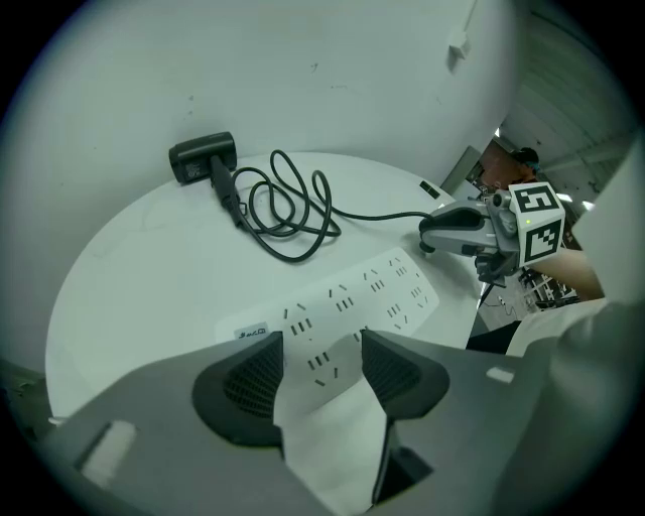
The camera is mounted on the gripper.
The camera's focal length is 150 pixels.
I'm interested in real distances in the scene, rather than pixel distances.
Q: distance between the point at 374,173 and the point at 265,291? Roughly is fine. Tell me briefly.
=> Estimated: 389 millimetres.
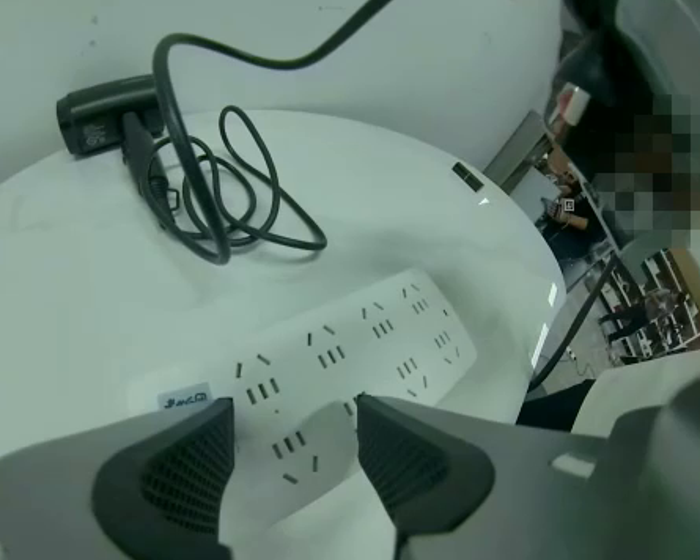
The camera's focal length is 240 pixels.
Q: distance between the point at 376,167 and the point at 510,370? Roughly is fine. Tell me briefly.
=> Estimated: 308 millimetres.
